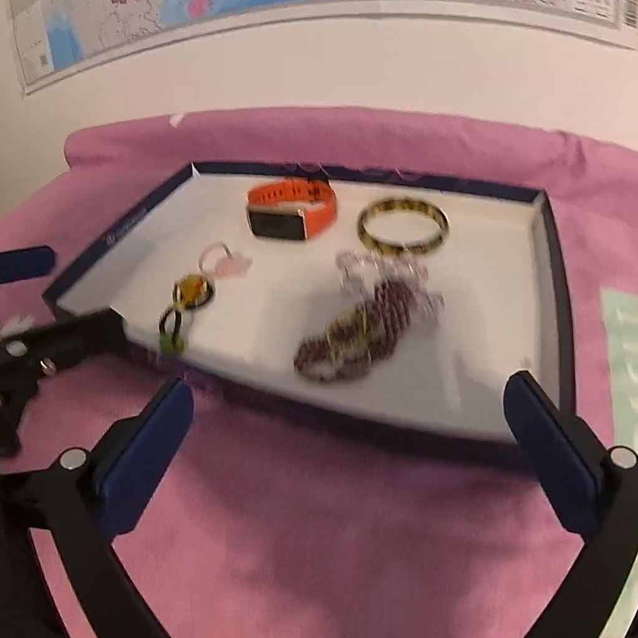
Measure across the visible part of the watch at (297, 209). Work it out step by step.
Physical span ≈ 6.2 cm
Opposite edges: (247, 209), (336, 209)
Apparent span = 336 − 247 = 89 px
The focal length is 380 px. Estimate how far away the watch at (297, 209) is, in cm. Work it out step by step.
Depth = focal length × physical span / apparent span = 380 × 6.2 / 89 = 26.5 cm
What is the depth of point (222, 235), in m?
0.273
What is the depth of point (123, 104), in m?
0.441
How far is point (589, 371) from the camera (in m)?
0.163
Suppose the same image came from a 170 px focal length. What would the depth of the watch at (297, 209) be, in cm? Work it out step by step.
Depth = focal length × physical span / apparent span = 170 × 6.2 / 89 = 11.8 cm
